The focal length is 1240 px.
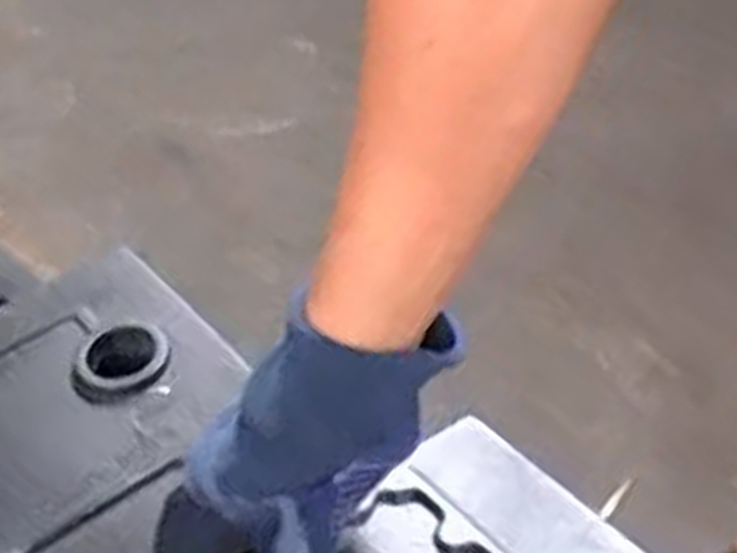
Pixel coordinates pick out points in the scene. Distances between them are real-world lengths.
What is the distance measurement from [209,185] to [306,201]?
0.101m

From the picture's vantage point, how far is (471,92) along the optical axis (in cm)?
40.3

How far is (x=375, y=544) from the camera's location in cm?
52.0

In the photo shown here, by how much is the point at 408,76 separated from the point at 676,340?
0.810 meters

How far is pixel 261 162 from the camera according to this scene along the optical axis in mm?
1281

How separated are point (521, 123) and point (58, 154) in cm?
94.4

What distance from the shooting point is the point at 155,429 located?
626 mm

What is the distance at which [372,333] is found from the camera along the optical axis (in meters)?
0.442

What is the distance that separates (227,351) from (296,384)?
0.195m

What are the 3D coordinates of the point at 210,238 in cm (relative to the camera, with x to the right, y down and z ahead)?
(-15.2, -3.7, 120.1)

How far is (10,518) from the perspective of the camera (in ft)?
1.947

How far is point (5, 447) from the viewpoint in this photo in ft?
2.055

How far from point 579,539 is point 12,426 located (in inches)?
11.86

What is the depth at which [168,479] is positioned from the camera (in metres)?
0.601

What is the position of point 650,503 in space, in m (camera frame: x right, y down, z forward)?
(0.229, 0.184, 0.992)

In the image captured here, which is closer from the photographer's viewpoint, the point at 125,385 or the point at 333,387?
the point at 333,387

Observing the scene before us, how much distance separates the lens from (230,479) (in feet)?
1.504

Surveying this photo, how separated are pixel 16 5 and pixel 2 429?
0.998 m

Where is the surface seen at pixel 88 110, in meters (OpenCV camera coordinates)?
(-0.294, -0.174, 1.314)
